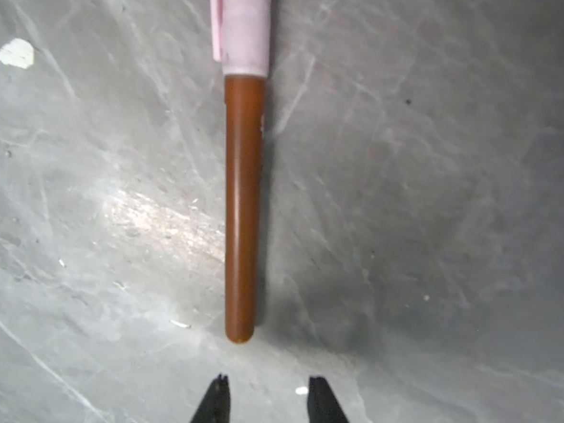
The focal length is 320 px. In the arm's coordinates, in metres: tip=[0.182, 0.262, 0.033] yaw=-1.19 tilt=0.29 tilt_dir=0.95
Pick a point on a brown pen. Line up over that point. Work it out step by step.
Brown pen: at (242, 211)
Spot straight below the gripper: (272, 343)
Gap right in the image ≈ -0.008 m
Gap up in the image ≈ 0.048 m
Image right, in the arm's axes = (cos(yaw), sin(yaw)) = (cos(-1.19), sin(-1.19)) = (0.372, -0.928)
Image up, in the arm's axes = (-sin(yaw), cos(yaw)) = (0.928, 0.372)
Move = gap right * image right + gap up * image up = -0.008 * (0.372, -0.928) + 0.048 * (0.928, 0.372) = (0.042, 0.025) m
Goal = tip + move = (0.182, 0.262) + (0.042, 0.025) = (0.224, 0.287) m
Distance to move = sqrt(0.042^2 + 0.025^2) = 0.049 m
Lined up before moving (within 0.02 m)? 0.049 >= 0.02, so no
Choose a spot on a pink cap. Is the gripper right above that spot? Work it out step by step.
Pink cap: at (242, 2)
Spot straight below the gripper: (272, 343)
Gap right in the image ≈ -0.006 m
Gap up in the image ≈ 0.100 m
Image right, in the arm's axes = (cos(yaw), sin(yaw)) = (cos(-1.19), sin(-1.19)) = (0.372, -0.928)
Image up, in the arm's axes = (-sin(yaw), cos(yaw)) = (0.928, 0.372)
Move = gap right * image right + gap up * image up = -0.006 * (0.372, -0.928) + 0.100 * (0.928, 0.372) = (0.091, 0.043) m
Goal = tip + move = (0.182, 0.262) + (0.091, 0.043) = (0.273, 0.305) m
Distance to move = sqrt(0.091^2 + 0.043^2) = 0.101 m
Lined up (within 0.02 m)? 0.101 >= 0.02, so no
